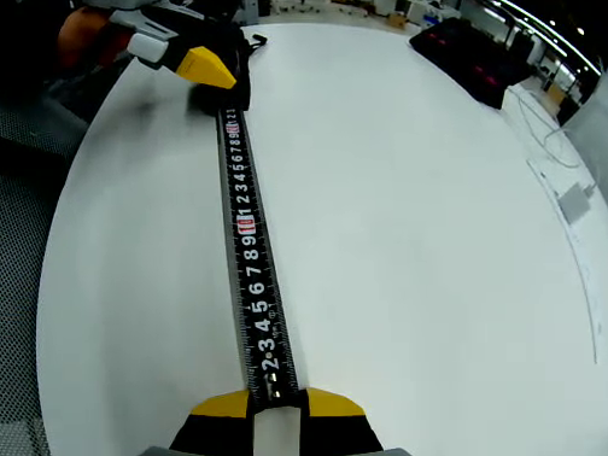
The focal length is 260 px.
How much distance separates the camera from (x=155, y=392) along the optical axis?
105mm

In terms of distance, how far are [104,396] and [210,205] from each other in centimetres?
15.1

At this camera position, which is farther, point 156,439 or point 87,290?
point 87,290

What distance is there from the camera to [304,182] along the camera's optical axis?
18.1cm

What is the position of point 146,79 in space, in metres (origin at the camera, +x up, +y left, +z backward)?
(0.242, 0.228, -0.290)

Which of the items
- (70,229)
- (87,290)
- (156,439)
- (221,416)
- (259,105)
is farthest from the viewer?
(259,105)

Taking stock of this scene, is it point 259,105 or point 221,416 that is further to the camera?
point 259,105

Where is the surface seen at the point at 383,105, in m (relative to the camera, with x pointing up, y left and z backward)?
(0.131, -0.085, -0.241)

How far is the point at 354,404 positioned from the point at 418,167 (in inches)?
7.33

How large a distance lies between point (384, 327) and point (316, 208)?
0.09 metres

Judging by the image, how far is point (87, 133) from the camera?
0.754 feet

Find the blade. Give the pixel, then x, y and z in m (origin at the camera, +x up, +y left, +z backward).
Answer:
(247, 247), at (-0.010, 0.030, -0.133)

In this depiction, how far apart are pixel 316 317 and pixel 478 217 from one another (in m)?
0.16

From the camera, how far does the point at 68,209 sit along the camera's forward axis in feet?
0.55

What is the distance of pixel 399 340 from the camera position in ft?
0.43

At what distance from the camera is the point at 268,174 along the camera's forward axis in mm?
184

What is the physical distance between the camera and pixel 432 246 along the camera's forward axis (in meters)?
0.16

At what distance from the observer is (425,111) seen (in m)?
0.25
